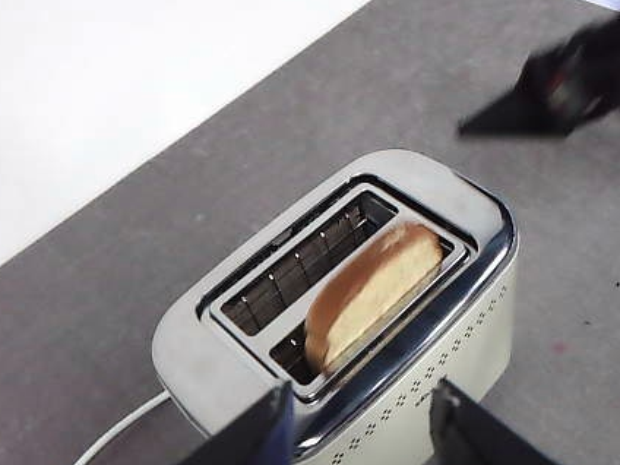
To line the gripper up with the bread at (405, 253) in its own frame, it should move 3 cm right and 7 cm down.
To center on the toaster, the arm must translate left.
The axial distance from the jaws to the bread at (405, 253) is 29 cm.
